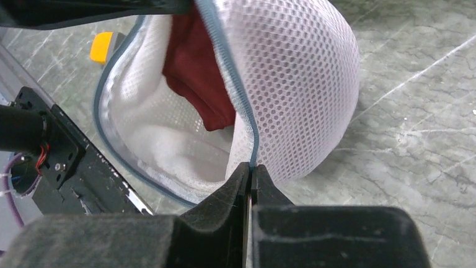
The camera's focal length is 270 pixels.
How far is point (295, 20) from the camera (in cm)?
13.1
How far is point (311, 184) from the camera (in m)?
0.24
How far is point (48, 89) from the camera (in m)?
0.43
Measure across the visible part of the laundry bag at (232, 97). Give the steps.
True size ≈ 19.0 cm
Opposite edges: (95, 97), (357, 97)
Size in the image = 357 - 95 = 262 px
